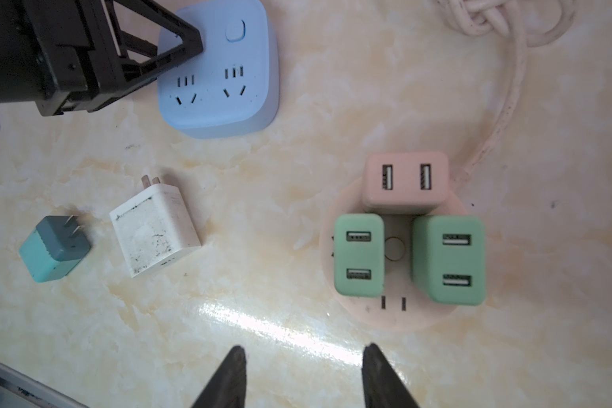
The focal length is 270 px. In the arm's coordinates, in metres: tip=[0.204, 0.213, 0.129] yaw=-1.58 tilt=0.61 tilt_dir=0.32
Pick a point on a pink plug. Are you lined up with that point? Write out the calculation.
Pink plug: pixel (404, 182)
Spot straight below the gripper: (335, 296)
Gap right in the image ≈ 0.042 m
Gap up in the image ≈ 0.067 m
Image right, in the arm's axes = (cos(yaw), sin(yaw)) = (cos(-1.58), sin(-1.58)) = (-0.009, -1.000)
Image up, in the arm's axes = (-sin(yaw), cos(yaw)) = (1.000, -0.009)
Move = gap right × image right + gap up × image up = 0.042 × (-0.009, -1.000) + 0.067 × (1.000, -0.009) = (0.067, -0.043) m
Goal = tip + move = (0.204, 0.213) + (0.067, -0.043) = (0.271, 0.170) m
Distance to move = √(0.067² + (-0.043)²) = 0.080 m
Lined up (within 0.02 m)? 0.080 ≥ 0.02, so no
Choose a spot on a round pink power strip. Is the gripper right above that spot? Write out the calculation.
Round pink power strip: pixel (392, 316)
Spot straight below the gripper: (335, 296)
Gap right in the image ≈ 0.040 m
Gap up in the image ≈ -0.006 m
Image right, in the arm's axes = (cos(yaw), sin(yaw)) = (cos(-1.58), sin(-1.58)) = (-0.009, -1.000)
Image up, in the arm's axes = (-sin(yaw), cos(yaw)) = (1.000, -0.009)
Move = gap right × image right + gap up × image up = 0.040 × (-0.009, -1.000) + (-0.006) × (1.000, -0.009) = (-0.006, -0.040) m
Goal = tip + move = (0.204, 0.213) + (-0.006, -0.040) = (0.198, 0.173) m
Distance to move = √((-0.006)² + (-0.040)²) = 0.040 m
Lined up (within 0.02 m)? 0.040 ≥ 0.02, so no
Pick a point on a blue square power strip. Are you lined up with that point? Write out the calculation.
Blue square power strip: pixel (221, 66)
Spot straight below the gripper: (335, 296)
Gap right in the image ≈ -0.083 m
Gap up in the image ≈ 0.165 m
Image right, in the arm's axes = (cos(yaw), sin(yaw)) = (cos(-1.58), sin(-1.58)) = (-0.009, -1.000)
Image up, in the arm's axes = (-sin(yaw), cos(yaw)) = (1.000, -0.009)
Move = gap right × image right + gap up × image up = -0.083 × (-0.009, -1.000) + 0.165 × (1.000, -0.009) = (0.166, 0.082) m
Goal = tip + move = (0.204, 0.213) + (0.166, 0.082) = (0.370, 0.295) m
Distance to move = √(0.166² + 0.082²) = 0.185 m
Lined up (within 0.02 m)? 0.185 ≥ 0.02, so no
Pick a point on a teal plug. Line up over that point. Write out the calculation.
Teal plug: pixel (53, 248)
Spot straight below the gripper: (335, 296)
Gap right in the image ≈ -0.249 m
Gap up in the image ≈ 0.033 m
Image right, in the arm's axes = (cos(yaw), sin(yaw)) = (cos(-1.58), sin(-1.58)) = (-0.009, -1.000)
Image up, in the arm's axes = (-sin(yaw), cos(yaw)) = (1.000, -0.009)
Move = gap right × image right + gap up × image up = -0.249 × (-0.009, -1.000) + 0.033 × (1.000, -0.009) = (0.035, 0.249) m
Goal = tip + move = (0.204, 0.213) + (0.035, 0.249) = (0.239, 0.462) m
Distance to move = √(0.035² + 0.249²) = 0.251 m
Lined up before the move (within 0.02 m)? 0.251 ≥ 0.02, so no
